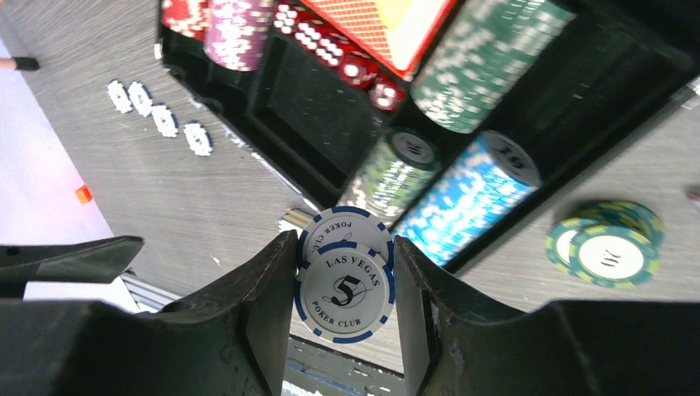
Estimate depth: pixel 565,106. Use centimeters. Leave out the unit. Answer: 17.7
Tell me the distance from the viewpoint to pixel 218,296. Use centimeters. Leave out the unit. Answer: 7.9
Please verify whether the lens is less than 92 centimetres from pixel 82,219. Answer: Yes.
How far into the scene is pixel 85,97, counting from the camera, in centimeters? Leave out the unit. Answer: 47.4
